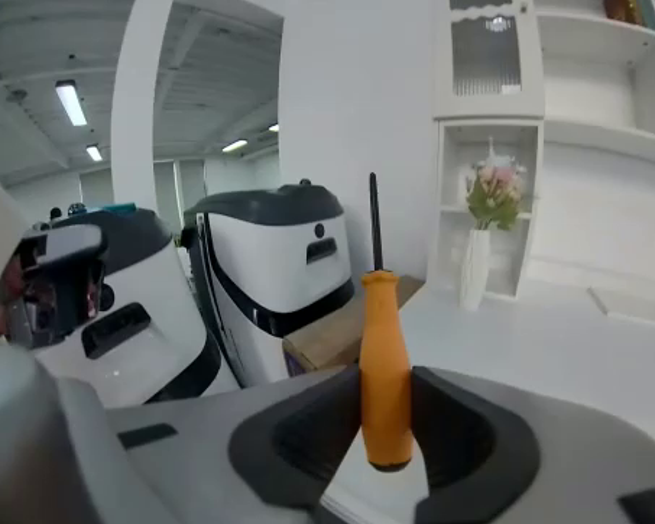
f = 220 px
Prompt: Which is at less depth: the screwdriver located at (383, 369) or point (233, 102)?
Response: I'd say the screwdriver located at (383, 369).

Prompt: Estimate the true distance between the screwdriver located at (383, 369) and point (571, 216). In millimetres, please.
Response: 876 millimetres

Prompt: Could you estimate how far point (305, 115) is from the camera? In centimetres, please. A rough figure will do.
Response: 116 centimetres from the camera.

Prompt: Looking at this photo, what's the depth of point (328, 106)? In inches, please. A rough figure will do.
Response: Point (328, 106) sits about 40 inches away.

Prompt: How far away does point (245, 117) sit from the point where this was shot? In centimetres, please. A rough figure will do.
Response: Looks like 358 centimetres.

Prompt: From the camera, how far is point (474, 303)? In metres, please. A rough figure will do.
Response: Roughly 0.48 metres.

